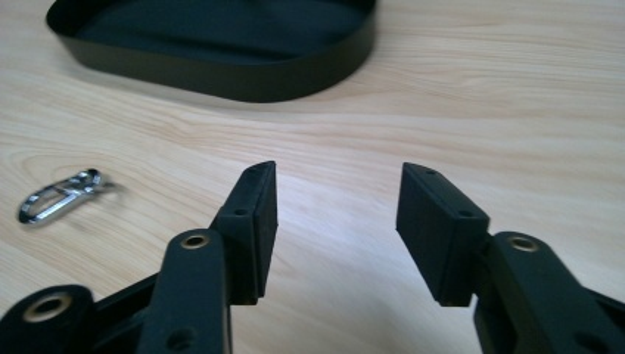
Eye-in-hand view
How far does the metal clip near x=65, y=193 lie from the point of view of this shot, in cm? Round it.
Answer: 18 cm
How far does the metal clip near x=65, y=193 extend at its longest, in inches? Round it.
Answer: 2 in
